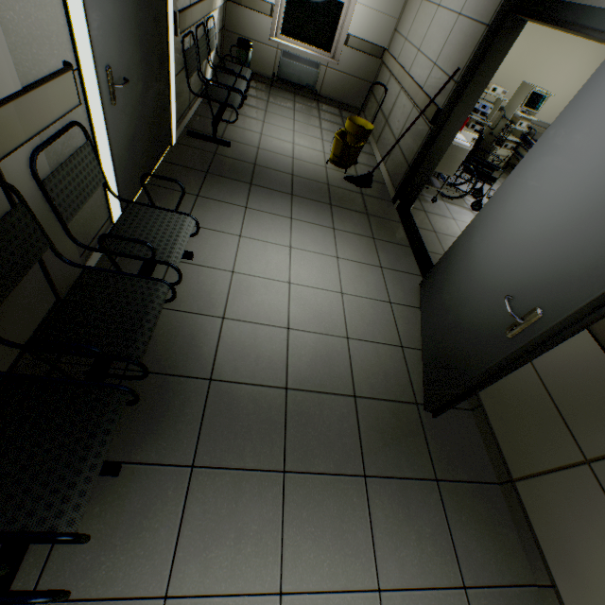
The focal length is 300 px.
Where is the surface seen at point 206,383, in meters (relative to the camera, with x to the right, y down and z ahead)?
(-0.61, 0.51, 1.92)

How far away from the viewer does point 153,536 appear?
140 centimetres

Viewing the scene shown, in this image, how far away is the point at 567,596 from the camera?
1.58 m

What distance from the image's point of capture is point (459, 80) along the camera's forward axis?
10.7 ft

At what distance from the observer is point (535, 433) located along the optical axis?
1882mm

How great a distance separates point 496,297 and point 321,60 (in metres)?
6.09

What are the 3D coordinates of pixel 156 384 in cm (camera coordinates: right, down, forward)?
(-88, 49, 183)

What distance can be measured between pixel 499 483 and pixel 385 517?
0.91 m

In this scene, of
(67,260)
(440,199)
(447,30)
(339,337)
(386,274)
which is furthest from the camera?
(440,199)

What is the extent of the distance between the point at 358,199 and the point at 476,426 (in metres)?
2.99

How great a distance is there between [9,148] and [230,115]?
4070 millimetres

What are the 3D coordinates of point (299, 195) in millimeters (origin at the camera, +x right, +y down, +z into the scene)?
(-41, -1320, 3721)

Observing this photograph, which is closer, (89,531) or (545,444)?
(89,531)

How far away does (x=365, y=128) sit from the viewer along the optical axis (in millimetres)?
4238

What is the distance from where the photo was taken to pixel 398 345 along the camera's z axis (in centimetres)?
259

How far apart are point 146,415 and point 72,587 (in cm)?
71

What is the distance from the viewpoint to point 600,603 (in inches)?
57.2

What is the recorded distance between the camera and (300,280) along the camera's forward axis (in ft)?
9.05

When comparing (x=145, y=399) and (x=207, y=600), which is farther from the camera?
(x=145, y=399)

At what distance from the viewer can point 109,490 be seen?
1.46m

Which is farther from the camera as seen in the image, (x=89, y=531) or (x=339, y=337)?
(x=339, y=337)

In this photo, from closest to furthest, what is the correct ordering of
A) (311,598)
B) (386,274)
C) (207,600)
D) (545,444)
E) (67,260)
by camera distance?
1. (207,600)
2. (311,598)
3. (67,260)
4. (545,444)
5. (386,274)

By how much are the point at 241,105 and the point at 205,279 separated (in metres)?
3.03
